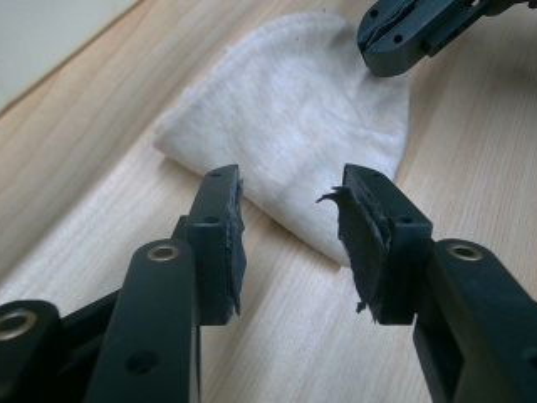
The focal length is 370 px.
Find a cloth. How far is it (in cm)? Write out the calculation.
Location: (287, 113)
Edge pixels: (217, 63), (394, 174)
Size in the image = √((394 - 217)² + (174 - 63)²) = 209 px
Physical size ≈ 8.0 cm
Distance from the camera = focal length × physical size / size in the image = 370 × 8.0 / 209 = 14.2 cm
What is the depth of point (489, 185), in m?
0.180
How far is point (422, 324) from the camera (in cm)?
7.6
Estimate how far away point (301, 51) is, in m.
0.141
